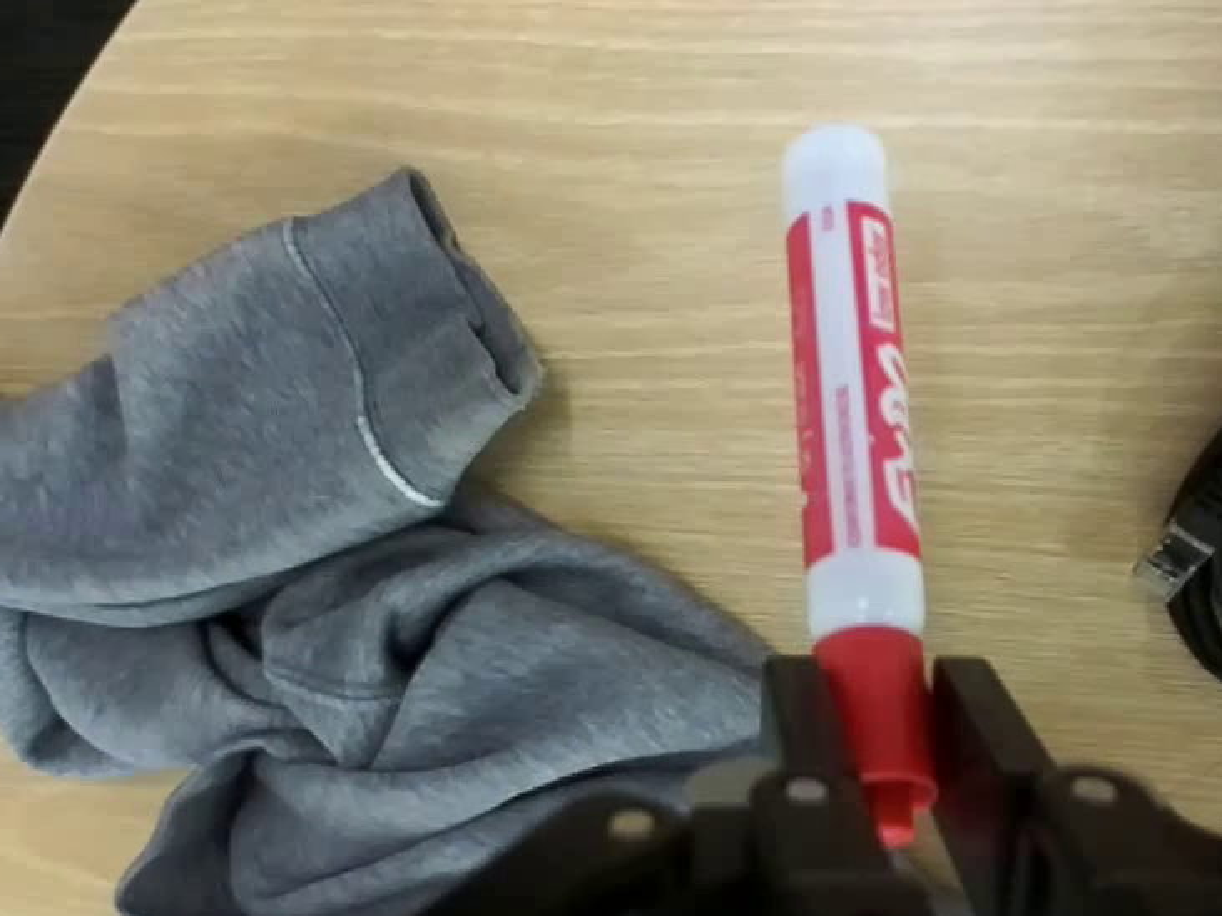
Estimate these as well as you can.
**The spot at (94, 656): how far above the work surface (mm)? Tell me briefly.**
Relative to the work surface, the height of the spot at (94, 656) is 41 millimetres.

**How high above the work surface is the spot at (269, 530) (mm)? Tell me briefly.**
The spot at (269, 530) is 53 millimetres above the work surface.

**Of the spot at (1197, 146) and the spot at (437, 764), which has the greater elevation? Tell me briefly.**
The one that's higher is the spot at (437, 764).

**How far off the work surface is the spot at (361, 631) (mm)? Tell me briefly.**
Relative to the work surface, the height of the spot at (361, 631) is 62 millimetres.

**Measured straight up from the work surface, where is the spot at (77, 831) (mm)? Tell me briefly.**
The spot at (77, 831) is 0 millimetres above the work surface.

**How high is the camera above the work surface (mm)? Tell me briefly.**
The lens's height over the work surface is 344 millimetres.

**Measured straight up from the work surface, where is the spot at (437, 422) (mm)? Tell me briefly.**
Measured up from the work surface, the spot at (437, 422) is at 45 millimetres.

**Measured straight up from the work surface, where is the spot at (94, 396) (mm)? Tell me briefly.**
Measured up from the work surface, the spot at (94, 396) is at 32 millimetres.

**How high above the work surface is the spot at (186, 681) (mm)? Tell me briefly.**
Relative to the work surface, the height of the spot at (186, 681) is 53 millimetres.

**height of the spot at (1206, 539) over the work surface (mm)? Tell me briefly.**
Relative to the work surface, the height of the spot at (1206, 539) is 22 millimetres.

